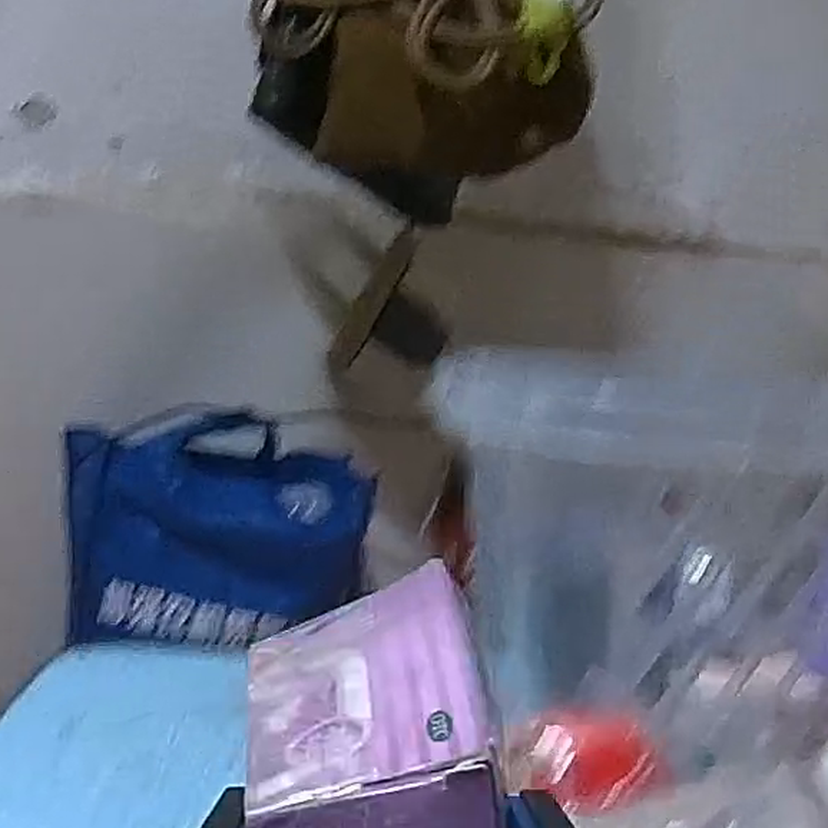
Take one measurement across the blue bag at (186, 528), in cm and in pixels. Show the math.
Real size ≈ 25.0 cm
Endpoints: (69, 528), (366, 528)
Apparent size = 366 - 69 = 297 px
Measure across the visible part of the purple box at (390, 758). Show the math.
Real size ≈ 3.5 cm
Endpoints: (248, 771), (495, 750)
Apparent size = √((495 - 248)² + (771 - 750)²) = 248 px
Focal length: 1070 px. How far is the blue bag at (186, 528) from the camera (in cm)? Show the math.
Distance from the camera = focal length × real size / apparent size = 1070 × 25.0 / 297 = 90.1 cm
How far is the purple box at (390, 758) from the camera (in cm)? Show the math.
Distance from the camera = focal length × real size / apparent size = 1070 × 3.5 / 248 = 15.1 cm
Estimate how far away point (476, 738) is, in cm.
14.2
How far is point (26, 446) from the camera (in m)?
0.92
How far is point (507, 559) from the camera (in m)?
0.31
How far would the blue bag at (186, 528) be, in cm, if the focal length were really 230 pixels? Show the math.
Distance from the camera = focal length × real size / apparent size = 230 × 25.0 / 297 = 19.4 cm
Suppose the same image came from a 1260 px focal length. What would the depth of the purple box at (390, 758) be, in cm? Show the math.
Distance from the camera = focal length × real size / apparent size = 1260 × 3.5 / 248 = 17.8 cm
